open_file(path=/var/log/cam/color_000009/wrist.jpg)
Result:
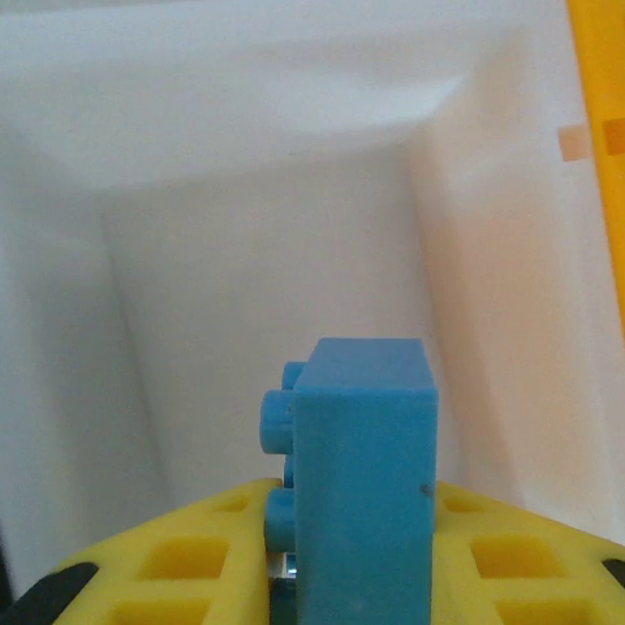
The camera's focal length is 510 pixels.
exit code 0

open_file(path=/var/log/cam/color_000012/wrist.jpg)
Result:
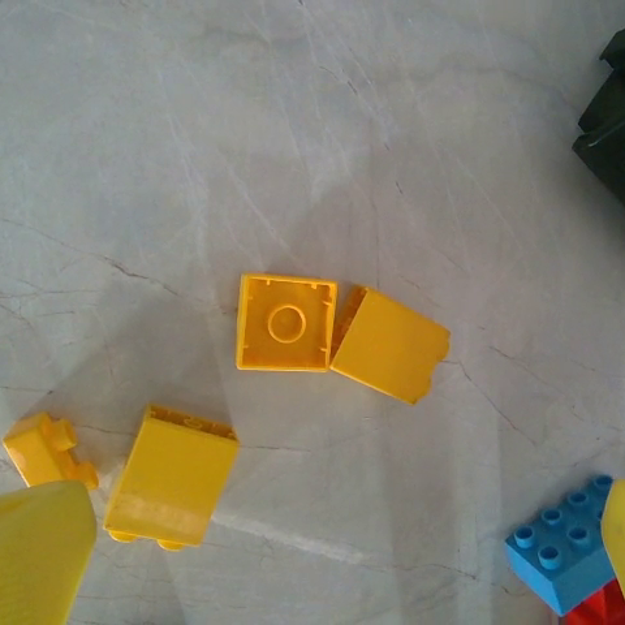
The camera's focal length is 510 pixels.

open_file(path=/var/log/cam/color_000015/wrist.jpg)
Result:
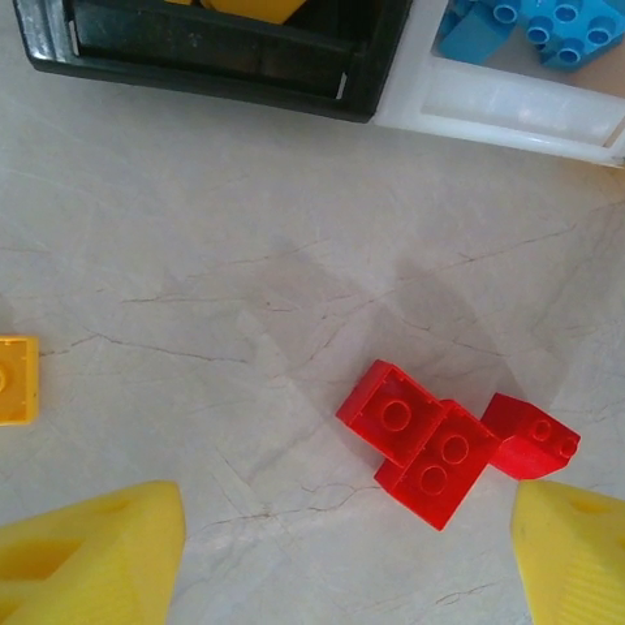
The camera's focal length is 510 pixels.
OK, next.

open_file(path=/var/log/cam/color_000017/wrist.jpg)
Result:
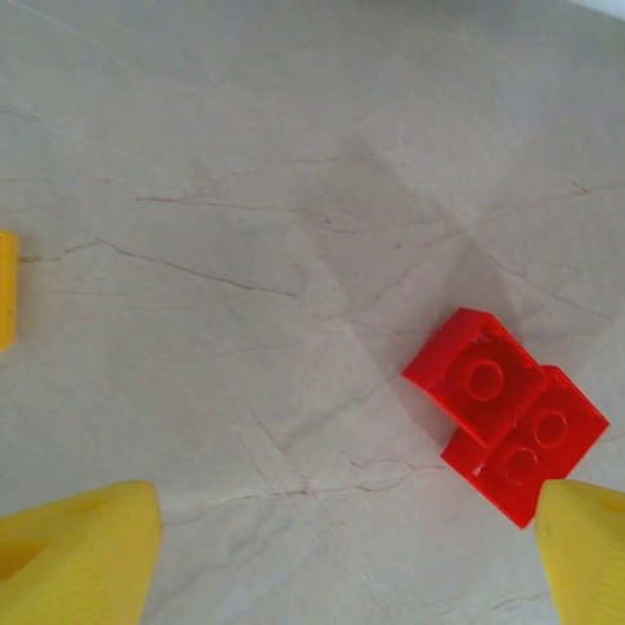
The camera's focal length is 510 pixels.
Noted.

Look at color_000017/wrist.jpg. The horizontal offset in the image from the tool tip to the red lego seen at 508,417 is 52 mm to the right.
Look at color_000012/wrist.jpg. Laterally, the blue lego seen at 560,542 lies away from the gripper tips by 96 mm to the right.
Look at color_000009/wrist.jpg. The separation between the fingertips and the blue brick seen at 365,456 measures 31 mm.
